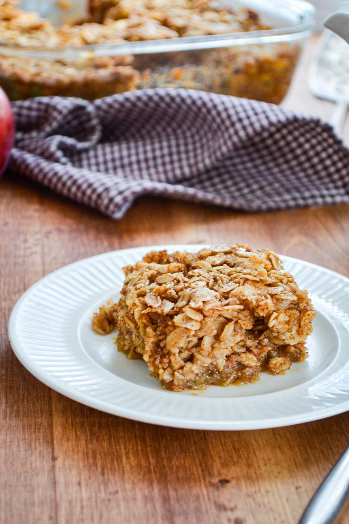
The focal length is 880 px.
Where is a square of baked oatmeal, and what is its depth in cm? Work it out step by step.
Pixel: (210, 315)
Edges: (96, 315), (312, 317)
Size in pixels = sqrt((312 - 96)^2 + (317 - 315)^2) = 216 px
Real size ≈ 9.7 cm
Depth = focal length * real size / size in pixels = 880 * 9.7 / 216 = 39.5 cm
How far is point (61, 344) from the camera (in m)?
0.40
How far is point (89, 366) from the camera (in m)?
0.39
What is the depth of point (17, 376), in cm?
40.6
